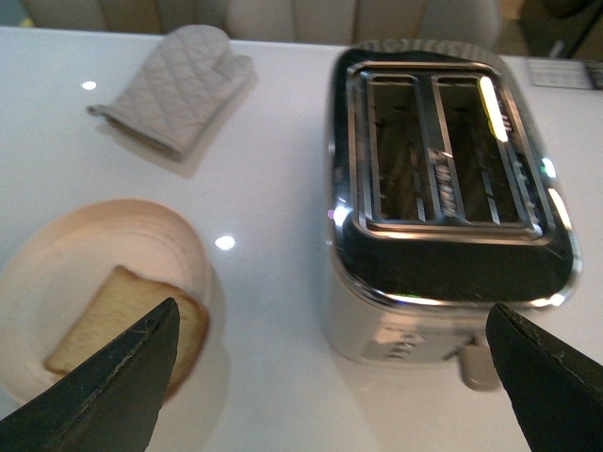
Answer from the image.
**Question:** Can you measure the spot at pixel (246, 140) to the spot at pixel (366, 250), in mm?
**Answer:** Roughly 358 mm.

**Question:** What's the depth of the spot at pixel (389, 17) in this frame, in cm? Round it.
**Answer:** I'd estimate 75 cm.

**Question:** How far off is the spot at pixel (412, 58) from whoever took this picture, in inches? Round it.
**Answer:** Approximately 13 in.

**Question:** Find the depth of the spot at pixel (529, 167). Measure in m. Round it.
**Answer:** 0.26 m or so.

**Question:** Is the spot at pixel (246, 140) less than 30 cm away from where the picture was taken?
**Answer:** No

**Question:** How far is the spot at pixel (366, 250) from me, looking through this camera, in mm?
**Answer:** Close to 227 mm.

